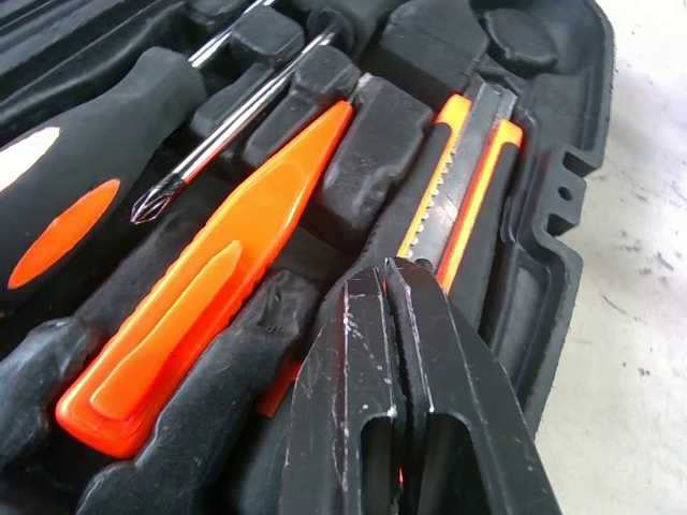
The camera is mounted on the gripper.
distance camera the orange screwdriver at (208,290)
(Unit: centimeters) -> Roughly 9.2 centimetres
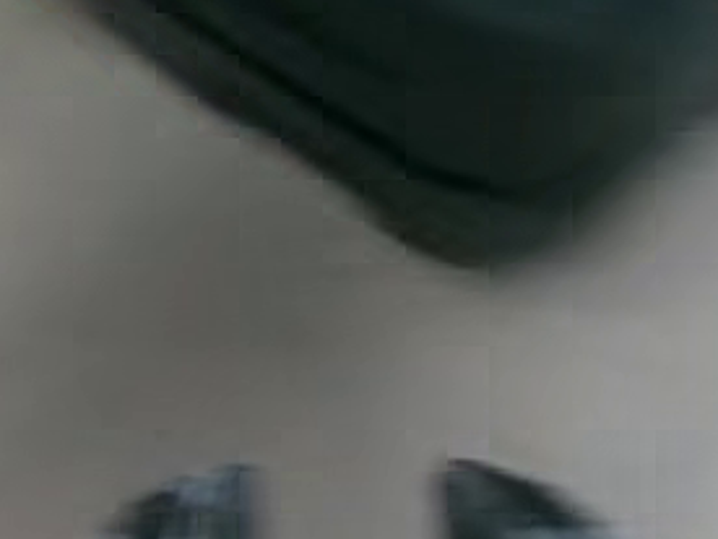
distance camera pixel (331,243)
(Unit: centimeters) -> Roughly 17.7 centimetres
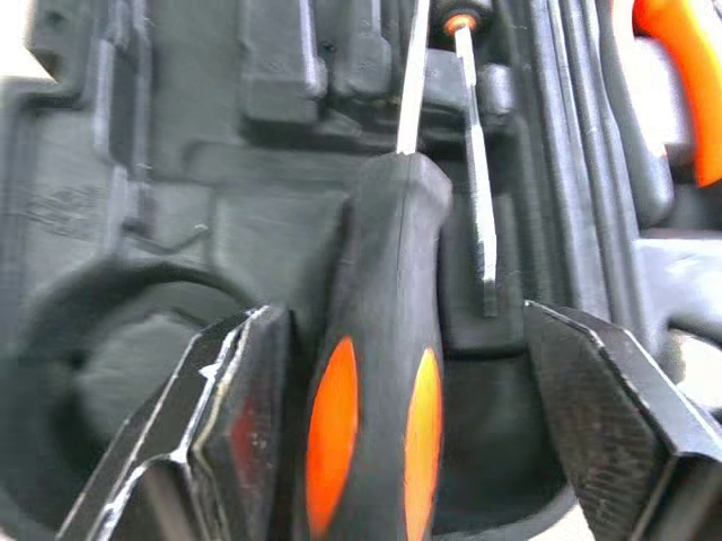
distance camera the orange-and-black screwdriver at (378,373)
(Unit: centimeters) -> Roughly 7.1 centimetres
